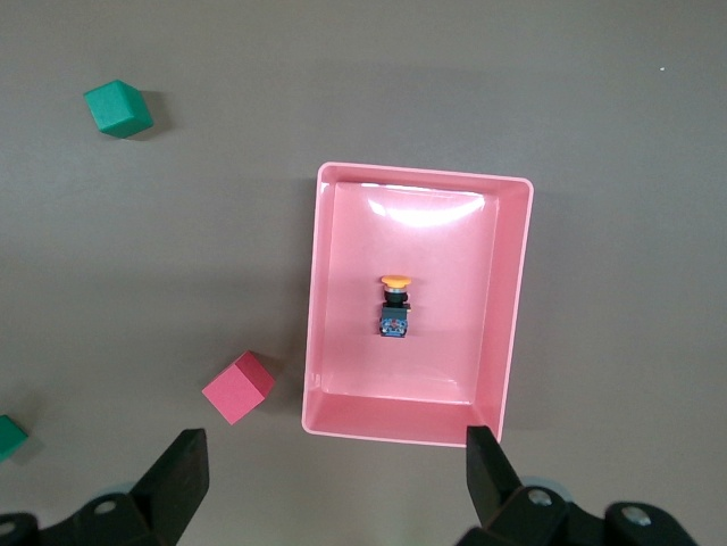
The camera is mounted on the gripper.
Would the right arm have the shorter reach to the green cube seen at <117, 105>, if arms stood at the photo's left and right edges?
no
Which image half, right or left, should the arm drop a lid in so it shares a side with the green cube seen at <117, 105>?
left
